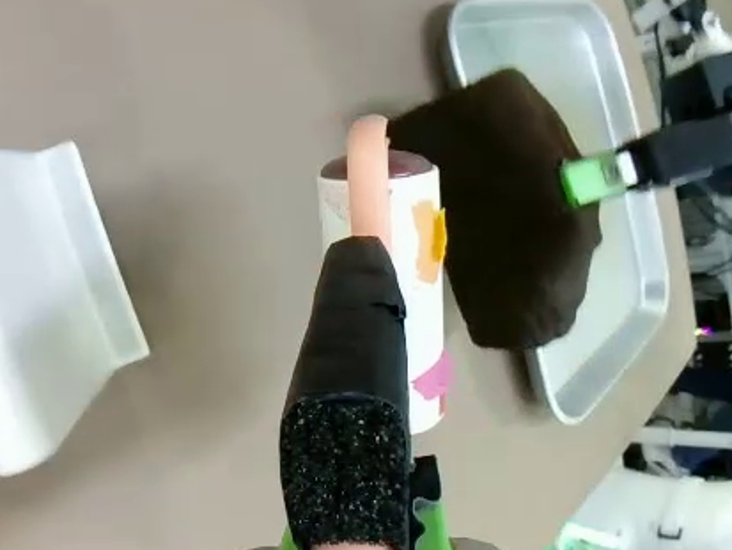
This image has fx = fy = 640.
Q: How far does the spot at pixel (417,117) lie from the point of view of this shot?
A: About 382mm.
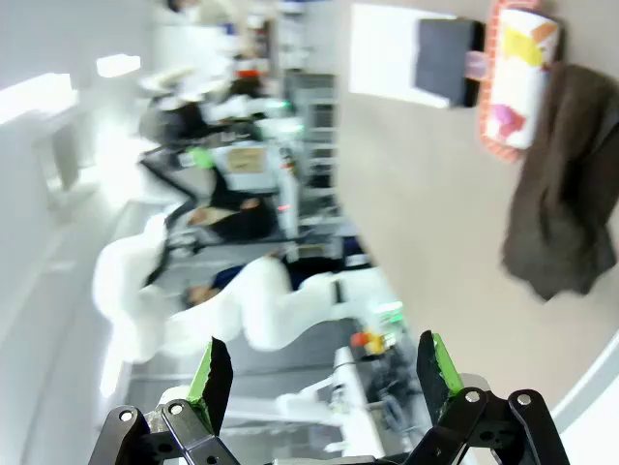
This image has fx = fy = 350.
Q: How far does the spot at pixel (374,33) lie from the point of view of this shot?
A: About 350mm.
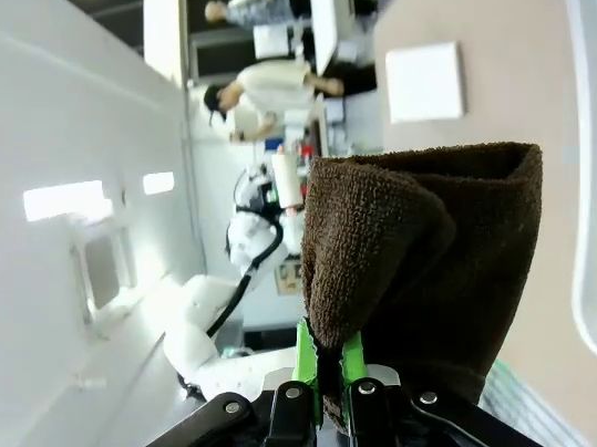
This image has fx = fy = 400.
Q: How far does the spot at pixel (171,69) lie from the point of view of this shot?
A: About 5020mm.
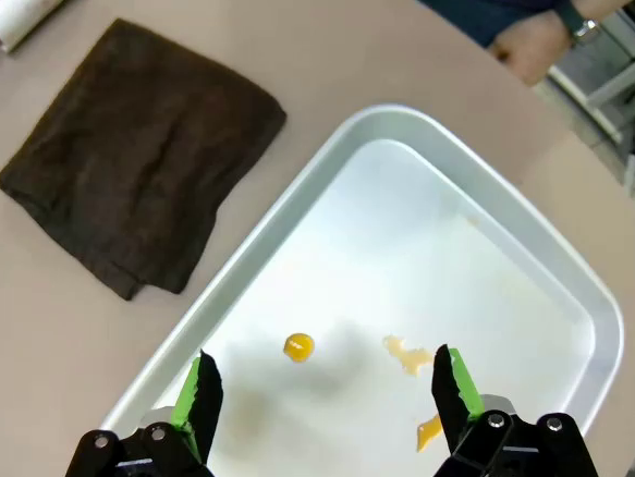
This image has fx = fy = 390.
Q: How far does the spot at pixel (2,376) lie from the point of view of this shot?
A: About 208mm.
